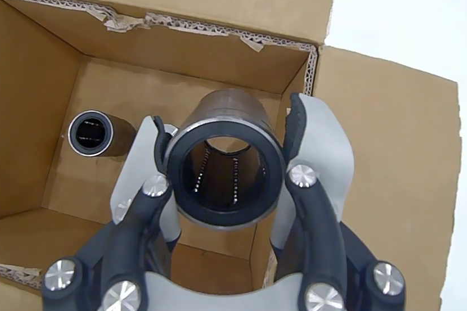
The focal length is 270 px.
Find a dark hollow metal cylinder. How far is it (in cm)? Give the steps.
Location: (95, 134)
Opposite edges: (93, 156), (107, 114)
Size in pixels = √((107 - 93)² + (156 - 114)²) = 44 px
True size ≈ 4.8 cm
Depth = focal length · true size / size in pixels = 270 · 4.8 / 44 = 29.5 cm
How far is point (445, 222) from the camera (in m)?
0.192
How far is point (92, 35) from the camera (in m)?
0.288
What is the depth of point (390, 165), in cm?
19.8
